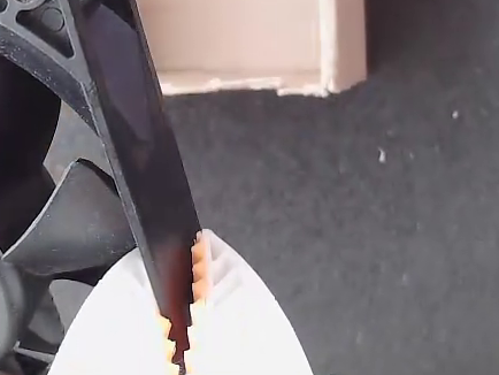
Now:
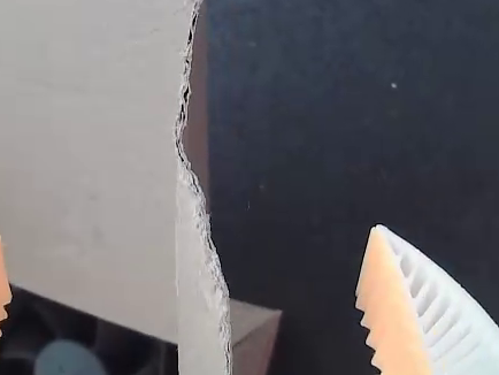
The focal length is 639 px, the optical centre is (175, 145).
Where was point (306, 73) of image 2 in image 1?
out of view
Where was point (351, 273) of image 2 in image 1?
out of view
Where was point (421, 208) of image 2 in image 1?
out of view
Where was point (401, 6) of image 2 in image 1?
out of view
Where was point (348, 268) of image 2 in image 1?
out of view
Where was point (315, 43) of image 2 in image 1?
out of view
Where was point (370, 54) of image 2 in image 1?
out of view
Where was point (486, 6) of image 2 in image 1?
out of view
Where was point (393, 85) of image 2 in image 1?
out of view
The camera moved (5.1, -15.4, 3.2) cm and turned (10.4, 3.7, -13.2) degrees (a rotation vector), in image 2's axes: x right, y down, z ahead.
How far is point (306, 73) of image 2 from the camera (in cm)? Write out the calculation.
In image 1: out of view, so can't triangulate
Estimated depth ≈ 28.6 cm
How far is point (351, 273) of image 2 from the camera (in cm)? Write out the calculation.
In image 1: out of view, so can't triangulate
Estimated depth ≈ 26.9 cm
